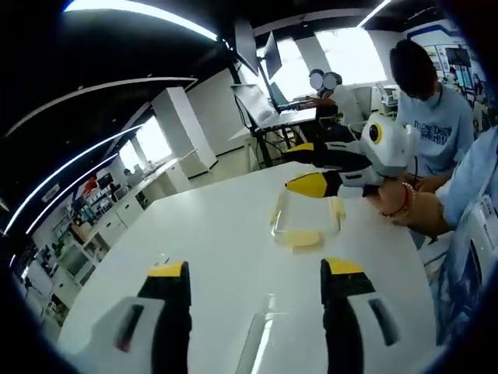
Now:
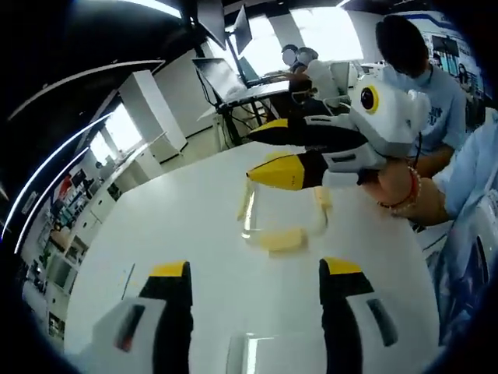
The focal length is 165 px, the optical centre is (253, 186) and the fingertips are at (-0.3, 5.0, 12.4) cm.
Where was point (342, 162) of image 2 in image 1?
[353, 179]
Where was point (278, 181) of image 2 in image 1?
[307, 190]
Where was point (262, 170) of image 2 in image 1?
[296, 182]
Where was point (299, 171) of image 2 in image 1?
[323, 184]
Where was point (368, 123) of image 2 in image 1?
[373, 151]
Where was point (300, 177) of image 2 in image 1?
[323, 189]
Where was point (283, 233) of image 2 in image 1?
[304, 234]
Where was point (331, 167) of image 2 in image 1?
[345, 183]
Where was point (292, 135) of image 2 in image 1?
[317, 157]
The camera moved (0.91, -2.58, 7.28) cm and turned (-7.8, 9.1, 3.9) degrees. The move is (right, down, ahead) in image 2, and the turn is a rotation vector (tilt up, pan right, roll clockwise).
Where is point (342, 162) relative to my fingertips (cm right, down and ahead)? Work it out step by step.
In image 1: (353, 179)
Lens distortion: too large to triangulate
Depth: about 13.6 cm
Right of the camera: about 8.3 cm
Down from the camera: about -2.2 cm
Offset = (right, down, depth) - fingertips = (8.3, -2.2, 13.6) - (-0.3, 5.0, 12.4) = (8.6, -7.2, 1.2) cm
Between the fingers? no
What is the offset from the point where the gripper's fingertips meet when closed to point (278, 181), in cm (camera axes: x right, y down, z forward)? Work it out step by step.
In image 1: (307, 190)
Lens distortion: too large to triangulate
Depth: about 14.4 cm
Right of the camera = (x - centre x) * depth / focal length = (278 - 253) * 14.4 / 165 = 2.2 cm
Down from the camera = (y - centre y) * depth / focal length = (181 - 186) * 14.4 / 165 = -0.4 cm
Offset = (right, down, depth) - fingertips = (2.2, -0.4, 14.4) - (-0.3, 5.0, 12.4) = (2.5, -5.4, 2.0) cm
Between the fingers? no
